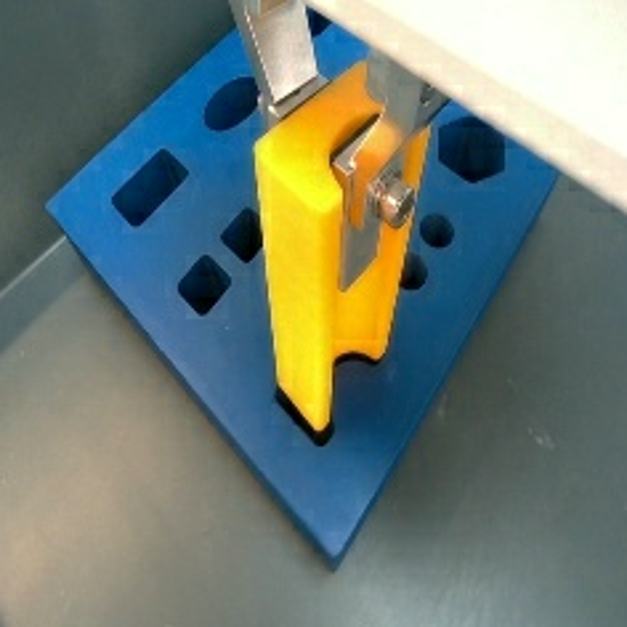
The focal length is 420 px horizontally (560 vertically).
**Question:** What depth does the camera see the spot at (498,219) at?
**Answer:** Around 23.0 centimetres.

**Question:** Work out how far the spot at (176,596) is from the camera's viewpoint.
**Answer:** Around 20.7 centimetres.

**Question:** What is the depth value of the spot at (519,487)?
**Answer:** Around 22.3 centimetres.

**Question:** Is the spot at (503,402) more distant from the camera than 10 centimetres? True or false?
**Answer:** True.

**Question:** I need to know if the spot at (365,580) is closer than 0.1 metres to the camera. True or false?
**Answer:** False.

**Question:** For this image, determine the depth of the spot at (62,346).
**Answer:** Around 26.5 centimetres.

